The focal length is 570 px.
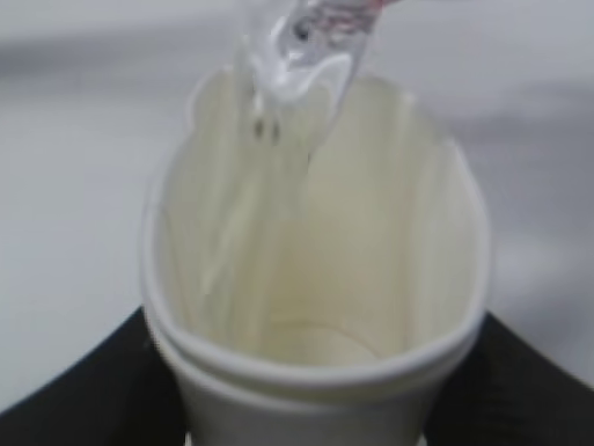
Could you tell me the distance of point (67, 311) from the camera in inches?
9.17

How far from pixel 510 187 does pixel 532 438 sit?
239mm

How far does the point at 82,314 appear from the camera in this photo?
0.758 ft

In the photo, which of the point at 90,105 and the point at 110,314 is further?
the point at 90,105

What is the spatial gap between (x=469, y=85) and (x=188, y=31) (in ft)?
0.725

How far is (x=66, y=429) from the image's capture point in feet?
0.225

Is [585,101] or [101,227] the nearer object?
[101,227]

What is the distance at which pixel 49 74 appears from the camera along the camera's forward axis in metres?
0.393

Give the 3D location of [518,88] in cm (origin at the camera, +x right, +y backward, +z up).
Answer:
(14.4, -36.2, 8.7)

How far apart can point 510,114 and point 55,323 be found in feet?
0.886

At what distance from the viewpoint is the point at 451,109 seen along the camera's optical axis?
13.59 inches

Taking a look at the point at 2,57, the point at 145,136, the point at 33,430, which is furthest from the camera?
the point at 2,57

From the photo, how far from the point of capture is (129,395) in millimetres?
77

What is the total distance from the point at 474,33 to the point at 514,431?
1.361 feet

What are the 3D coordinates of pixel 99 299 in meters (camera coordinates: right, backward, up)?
(-0.080, -0.237, -0.031)

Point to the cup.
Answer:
[320, 305]

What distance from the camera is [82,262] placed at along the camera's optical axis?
0.253 meters

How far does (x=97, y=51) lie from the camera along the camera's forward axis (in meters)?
0.418
